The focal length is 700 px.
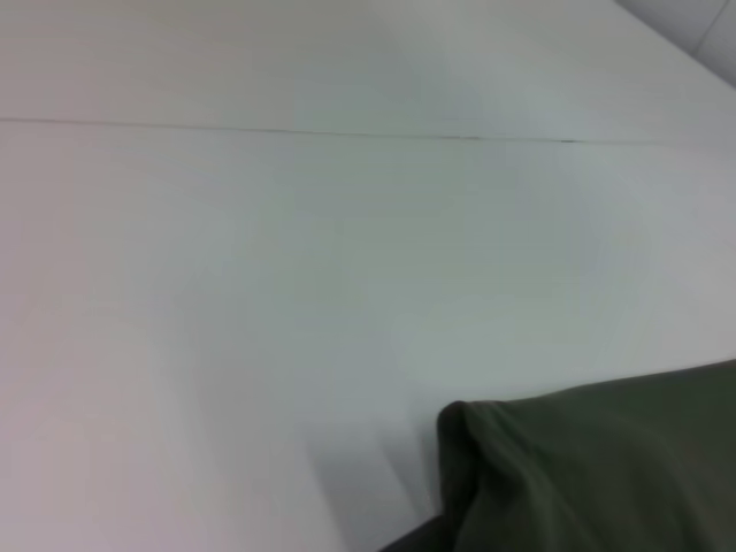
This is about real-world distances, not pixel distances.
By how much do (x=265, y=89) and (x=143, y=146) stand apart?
13.1 cm

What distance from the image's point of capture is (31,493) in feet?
0.758

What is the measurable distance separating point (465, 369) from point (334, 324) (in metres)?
0.069

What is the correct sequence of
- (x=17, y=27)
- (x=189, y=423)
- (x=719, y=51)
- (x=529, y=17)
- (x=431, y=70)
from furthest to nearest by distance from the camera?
(x=719, y=51) > (x=529, y=17) > (x=431, y=70) > (x=17, y=27) > (x=189, y=423)

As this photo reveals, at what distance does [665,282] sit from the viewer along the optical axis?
482 mm

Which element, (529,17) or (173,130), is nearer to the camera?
(173,130)

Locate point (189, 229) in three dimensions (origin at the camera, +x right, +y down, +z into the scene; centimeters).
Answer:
(-8.7, -2.6, 35.7)

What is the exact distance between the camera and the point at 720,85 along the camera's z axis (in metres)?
0.955

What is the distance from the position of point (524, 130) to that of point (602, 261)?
0.170 meters

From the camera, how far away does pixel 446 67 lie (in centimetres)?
64.2

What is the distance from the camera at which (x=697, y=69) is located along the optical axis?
977 mm

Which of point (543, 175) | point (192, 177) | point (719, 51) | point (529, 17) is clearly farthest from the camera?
point (719, 51)

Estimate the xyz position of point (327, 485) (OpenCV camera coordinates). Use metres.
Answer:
(-0.013, 0.079, 0.270)

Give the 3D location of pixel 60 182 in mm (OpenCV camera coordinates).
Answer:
(-149, -49, 352)

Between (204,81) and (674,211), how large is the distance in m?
0.385

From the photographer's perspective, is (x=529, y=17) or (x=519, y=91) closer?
(x=519, y=91)

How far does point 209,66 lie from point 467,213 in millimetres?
210

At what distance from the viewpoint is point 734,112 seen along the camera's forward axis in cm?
88.6

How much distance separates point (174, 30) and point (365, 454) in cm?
37.1

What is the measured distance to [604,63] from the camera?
0.841 meters

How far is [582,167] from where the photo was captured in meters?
0.584

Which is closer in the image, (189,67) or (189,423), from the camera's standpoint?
(189,423)

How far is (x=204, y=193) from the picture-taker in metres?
0.384
